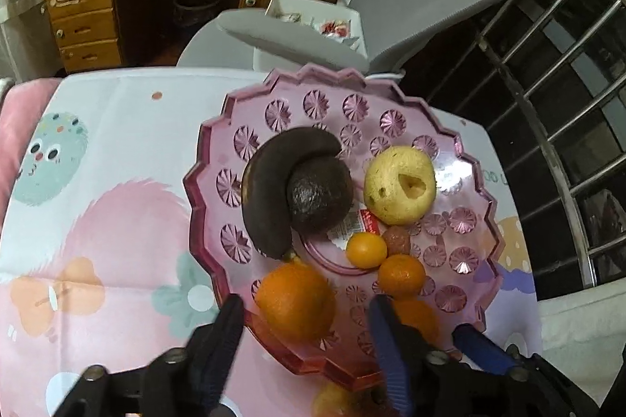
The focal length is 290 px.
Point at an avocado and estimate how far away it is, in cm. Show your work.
Pixel: (318, 196)
Edges: (314, 158), (326, 232)
Apparent span = sqrt((326 - 314)^2 + (232 - 158)^2) = 75 px
Real span: about 5.9 cm
Distance from the camera = focal length * real span / apparent span = 290 * 5.9 / 75 = 22.8 cm
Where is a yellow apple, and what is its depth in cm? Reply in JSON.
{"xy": [401, 185], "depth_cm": 23.1}
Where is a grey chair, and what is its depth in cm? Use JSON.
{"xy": [398, 0], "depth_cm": 42.8}
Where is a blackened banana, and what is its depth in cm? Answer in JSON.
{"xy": [262, 196], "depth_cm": 19.5}
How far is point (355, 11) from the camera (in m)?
0.613
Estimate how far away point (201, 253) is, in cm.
15.4
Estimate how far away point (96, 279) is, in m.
0.189
